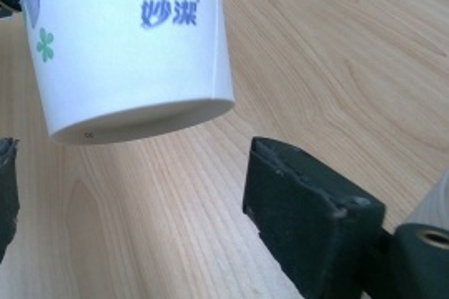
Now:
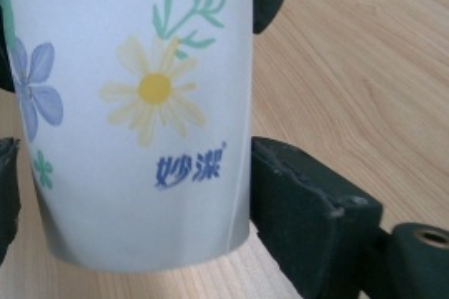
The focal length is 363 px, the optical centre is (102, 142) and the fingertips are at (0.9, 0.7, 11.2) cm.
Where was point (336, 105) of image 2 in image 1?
[319, 83]
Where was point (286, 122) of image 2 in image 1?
[273, 99]
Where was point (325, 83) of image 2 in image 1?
[309, 65]
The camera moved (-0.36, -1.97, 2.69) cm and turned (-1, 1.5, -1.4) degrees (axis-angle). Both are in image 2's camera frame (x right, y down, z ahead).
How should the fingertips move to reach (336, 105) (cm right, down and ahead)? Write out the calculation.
Match in image 1: (319, 83)
Lens distortion: small
Without the rotation = (319, 83) rotated by (1, -1.5, 1.4) degrees = (308, 83)
Shift in x = 308 - 336 = -28 px
Pixels from centre = 308 - 102 = 206 px
Depth = (focal length * move right - pixels from centre * move ahead) / shift = (363 * (-0.36) - 206 * 2.69) / (-28) = (-130.68 - 554.14) / (-28) = -684.82 / (-28) = 24.5 cm
Right of the camera ≈ 16.0 cm
Down from the camera ≈ -2.5 cm
Offset = (right, down, depth) - fingertips = (16.0, -2.5, 24.5) - (0.9, 0.7, 11.2) = (15.1, -3.2, 13.3) cm
Would closing now pinch that exact spot? no
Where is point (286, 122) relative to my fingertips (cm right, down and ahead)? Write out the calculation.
Match in image 1: (273, 99)
Lens distortion: small
Without the rotation = (273, 99) rotated by (1, -1.5, 1.4) degrees = (263, 97)
Shift in y = 97 - 122 = -25 px
Pixels from centre = 97 - 142 = -45 px
Depth = (focal length * move down - pixels from centre * move ahead) / shift = (363 * (-1.97) - (-45) * 2.69) / (-25) = (-715.11 - (-121.05)) / (-25) = -594.06 / (-25) = 23.8 cm
Right of the camera ≈ 12.2 cm
Down from the camera ≈ -1.4 cm
Offset = (right, down, depth) - fingertips = (12.2, -1.4, 23.8) - (0.9, 0.7, 11.2) = (11.3, -2.1, 12.6) cm
Would closing now pinch that exact spot? no
